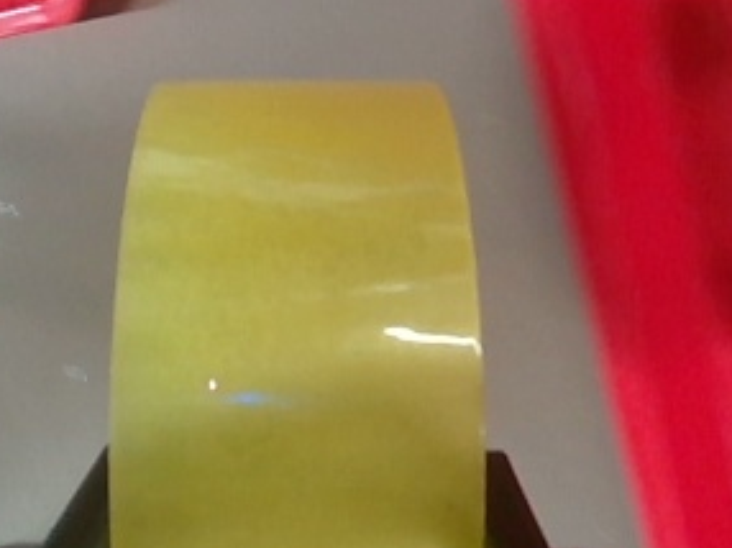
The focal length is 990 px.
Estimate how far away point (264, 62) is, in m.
0.419
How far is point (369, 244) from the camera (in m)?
0.132
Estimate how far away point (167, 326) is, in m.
0.127
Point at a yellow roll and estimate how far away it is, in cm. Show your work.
Position in the image: (298, 354)
Edges: (113, 408), (479, 408)
Apparent size = 479 - 113 = 366 px
Actual size: about 4.7 cm
Depth = focal length * actual size / apparent size = 990 * 4.7 / 366 = 12.7 cm
